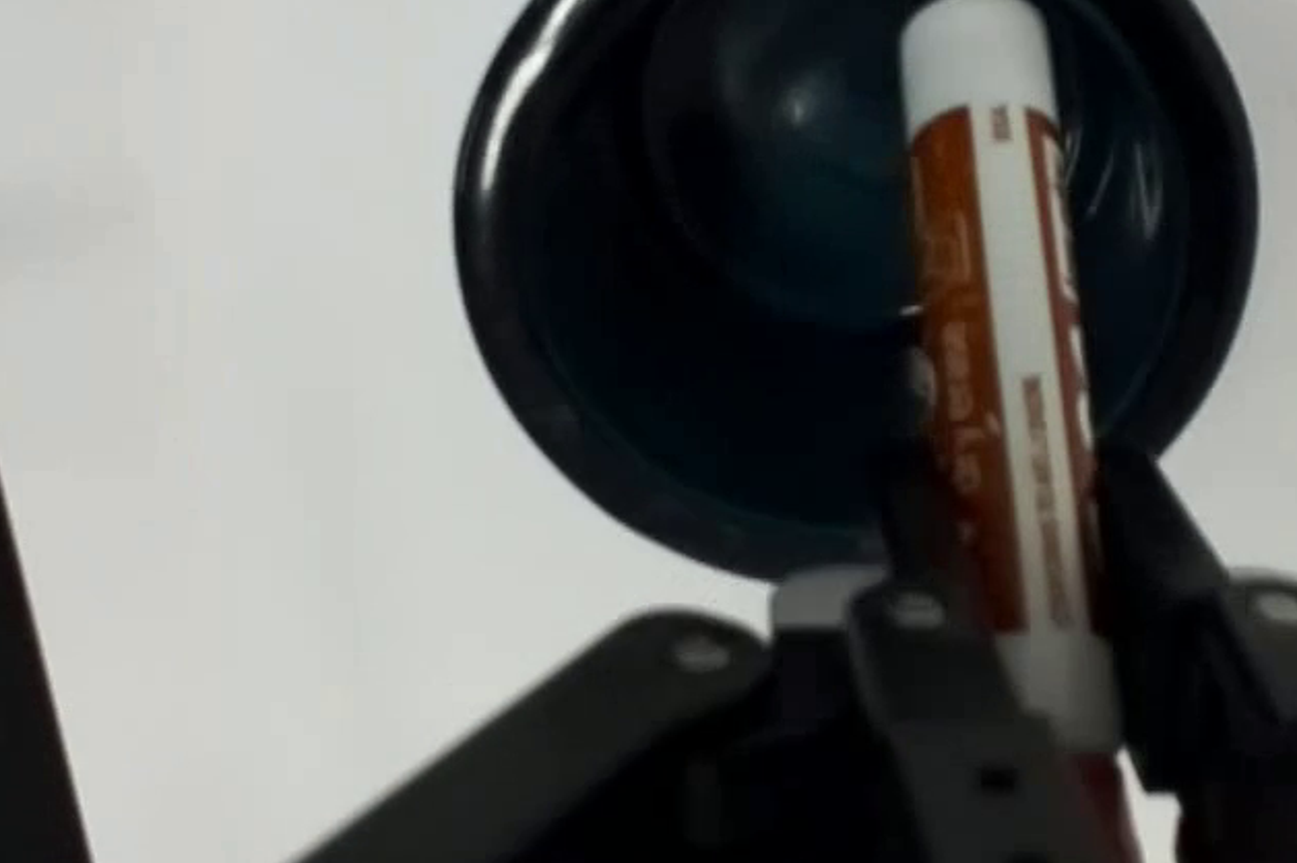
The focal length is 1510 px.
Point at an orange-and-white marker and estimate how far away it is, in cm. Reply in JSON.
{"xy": [977, 75], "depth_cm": 17.7}
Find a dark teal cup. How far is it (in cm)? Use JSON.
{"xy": [684, 147], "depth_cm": 26.7}
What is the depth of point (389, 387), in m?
0.313
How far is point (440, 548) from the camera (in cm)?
32.8
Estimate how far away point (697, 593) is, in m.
0.327
